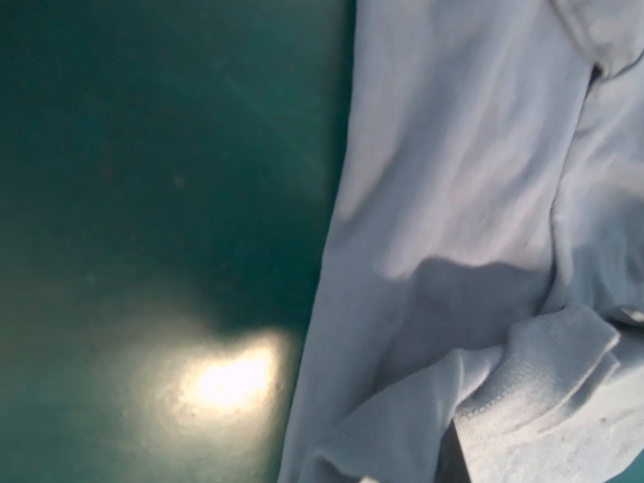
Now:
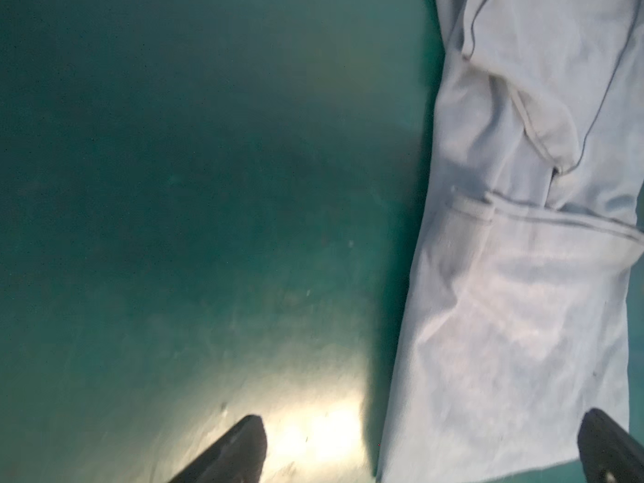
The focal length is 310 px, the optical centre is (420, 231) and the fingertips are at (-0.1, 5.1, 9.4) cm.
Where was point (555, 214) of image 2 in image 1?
[588, 158]
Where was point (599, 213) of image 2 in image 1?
out of view
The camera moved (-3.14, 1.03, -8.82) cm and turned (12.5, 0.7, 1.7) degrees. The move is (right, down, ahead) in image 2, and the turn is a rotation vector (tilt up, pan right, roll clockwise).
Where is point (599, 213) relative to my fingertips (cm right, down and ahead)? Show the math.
Same point in image 1: out of view, so can't triangulate
Depth by eye ≈ 25.4 cm
Right of the camera = (x - centre x) × depth / focal length = (599 - 420) × 25.4 / 310 = 14.7 cm
Down from the camera = (y - centre y) × depth / focal length = (213 - 231) × 25.4 / 310 = -1.5 cm
From the fingertips = (right, down, depth) - fingertips = (14.7, -1.5, 25.4) - (-0.1, 5.1, 9.4) = (14.8, -6.6, 16.0) cm
Between the fingers? no
